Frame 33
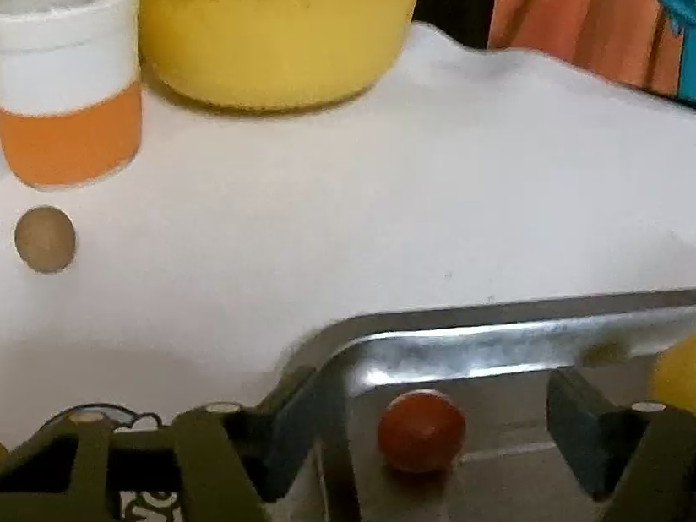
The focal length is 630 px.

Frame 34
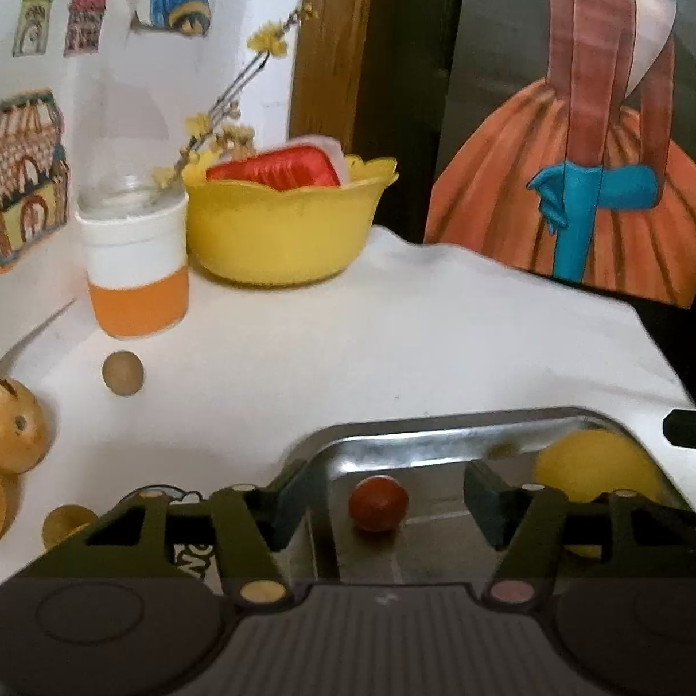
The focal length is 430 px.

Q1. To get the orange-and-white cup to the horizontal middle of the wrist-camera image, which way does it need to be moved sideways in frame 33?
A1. right

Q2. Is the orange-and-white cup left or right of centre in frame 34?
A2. left

